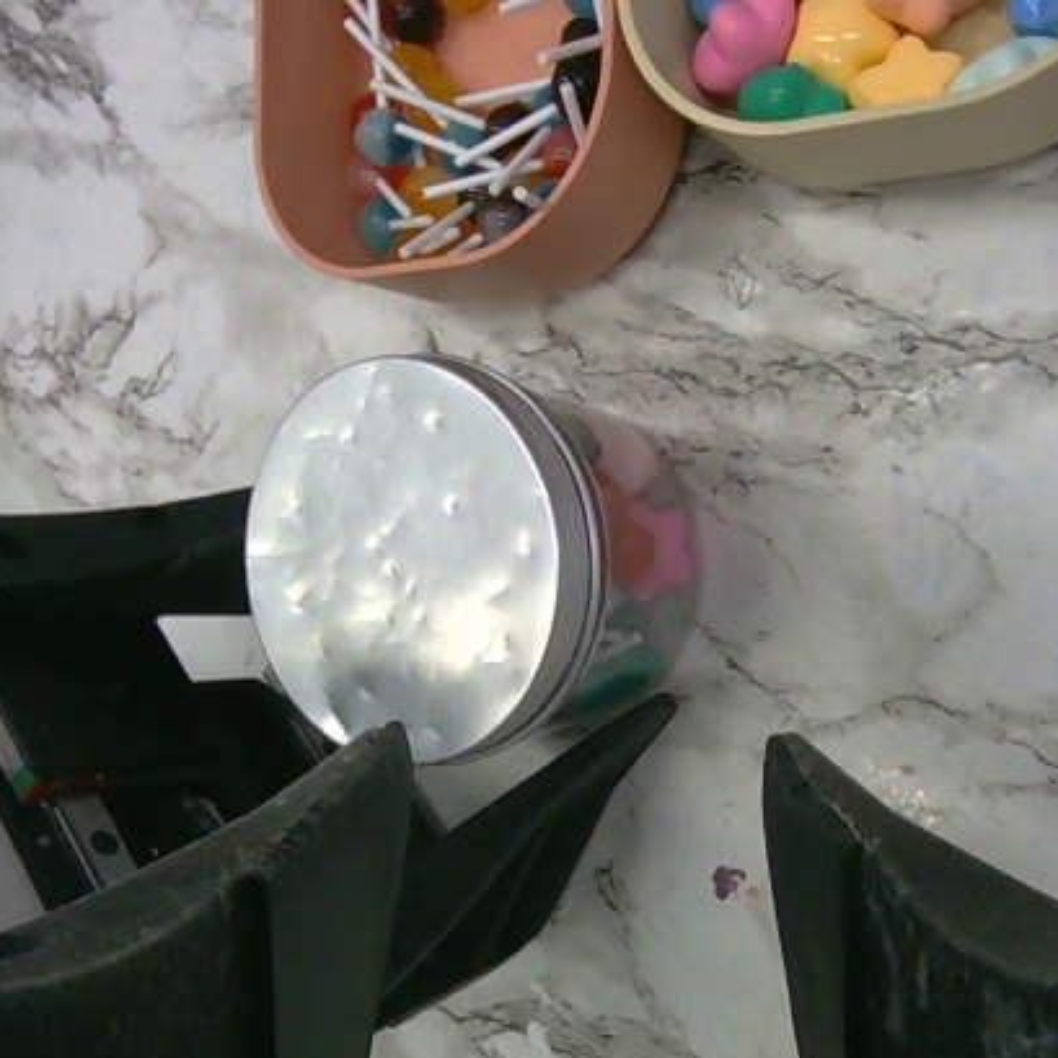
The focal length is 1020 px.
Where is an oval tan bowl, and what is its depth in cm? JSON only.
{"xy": [1023, 115], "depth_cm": 17.6}
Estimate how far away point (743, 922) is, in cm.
24.5
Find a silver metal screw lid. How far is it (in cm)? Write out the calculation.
Position in the image: (420, 529)
Opposite edges: (424, 358), (424, 761)
Size in the image = 761 - 358 = 403 px
Real size ≈ 7.9 cm
Depth = focal length * real size / size in the image = 1020 * 7.9 / 403 = 20.0 cm
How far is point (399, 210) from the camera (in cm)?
24.8
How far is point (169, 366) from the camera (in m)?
0.334
